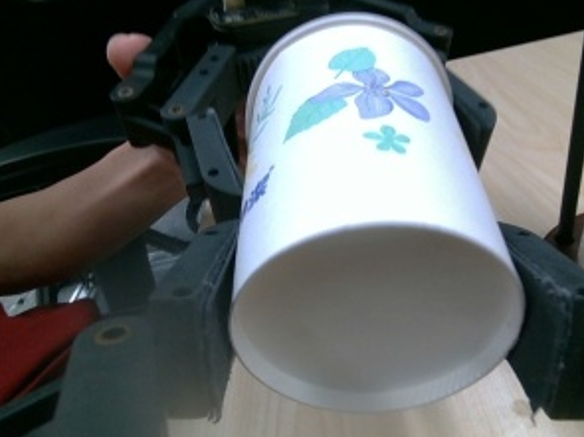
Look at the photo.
true distance the spot at pixel (434, 394) to the spot at pixel (327, 165) = 2 inches
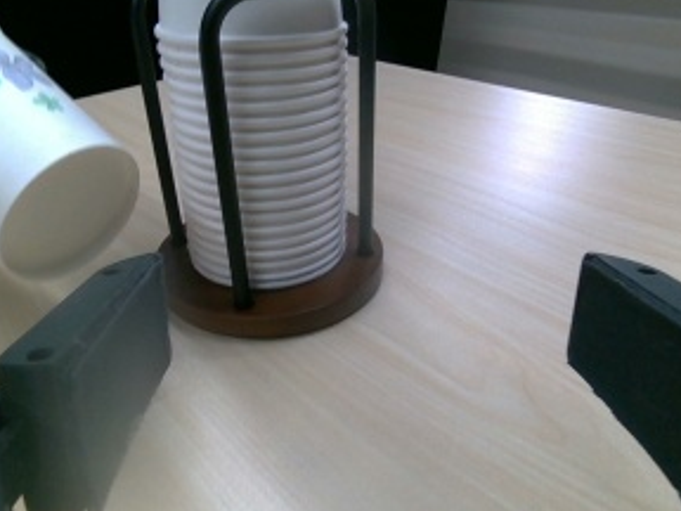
true distance the spot at pixel (327, 86) to the spot at pixel (232, 180) = 2 inches
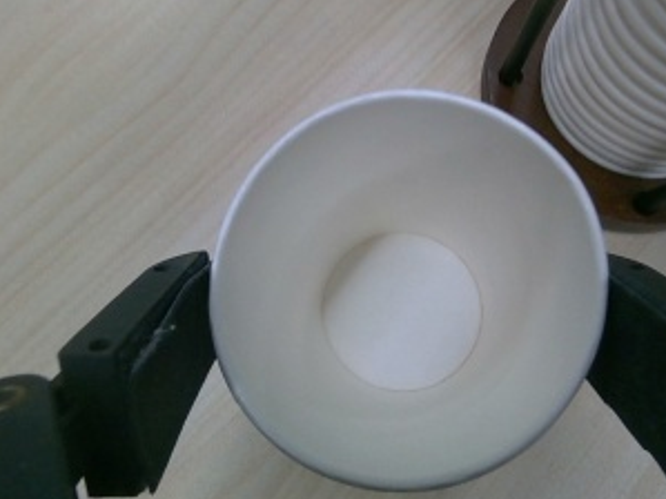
true distance the spot at pixel (627, 368) to the spot at pixel (277, 319) = 3 inches
